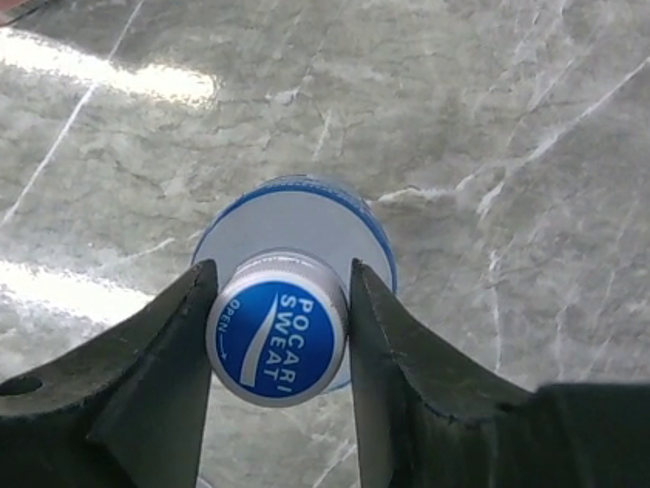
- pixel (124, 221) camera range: 333 mm.
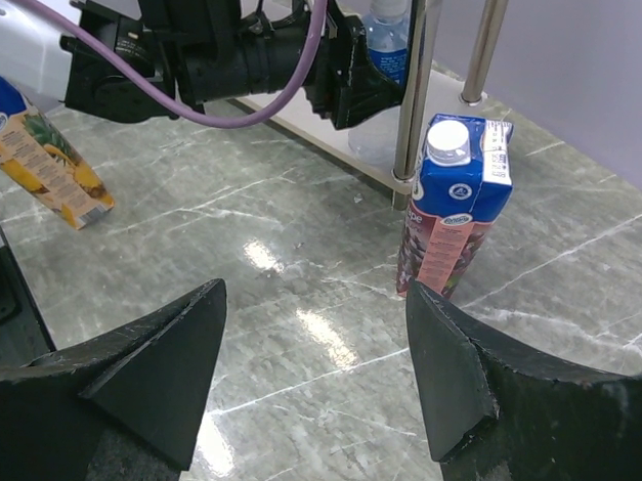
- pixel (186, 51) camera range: 294 mm.
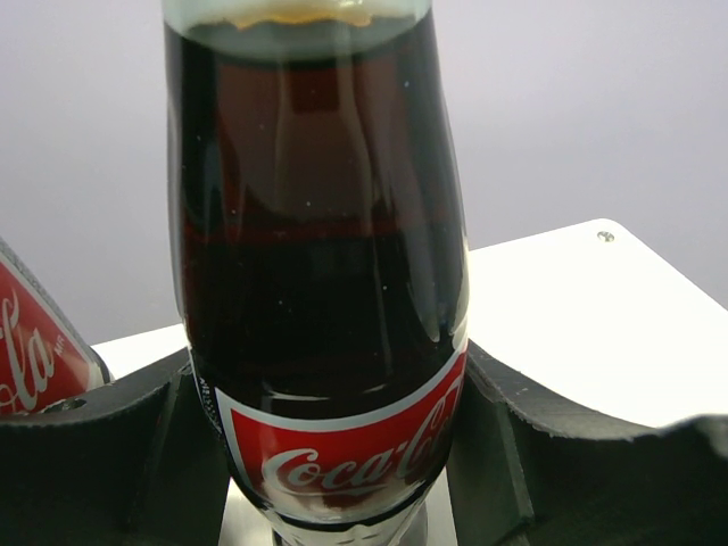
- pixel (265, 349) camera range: 67 mm.
